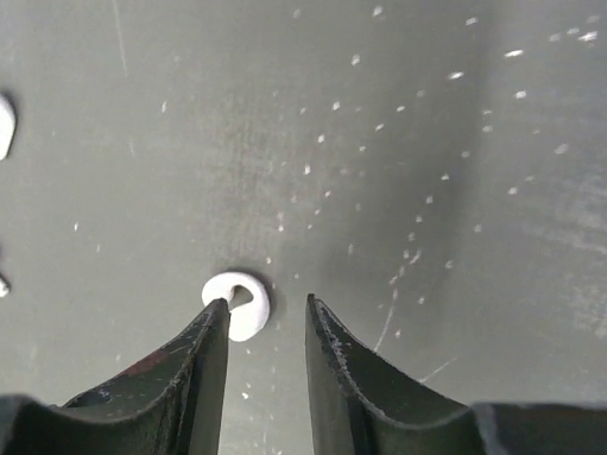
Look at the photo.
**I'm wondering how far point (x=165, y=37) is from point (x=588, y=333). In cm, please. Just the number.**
17.5

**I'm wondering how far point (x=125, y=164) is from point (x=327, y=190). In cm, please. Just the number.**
9.1

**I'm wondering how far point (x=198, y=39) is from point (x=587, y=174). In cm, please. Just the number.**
13.4

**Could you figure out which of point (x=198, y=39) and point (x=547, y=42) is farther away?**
point (x=198, y=39)

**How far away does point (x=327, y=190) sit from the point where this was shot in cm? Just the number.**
16.4

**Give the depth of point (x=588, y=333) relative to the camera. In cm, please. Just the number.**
14.2

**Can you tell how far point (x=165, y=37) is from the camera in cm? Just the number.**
17.4

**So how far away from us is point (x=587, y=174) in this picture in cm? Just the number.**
13.4

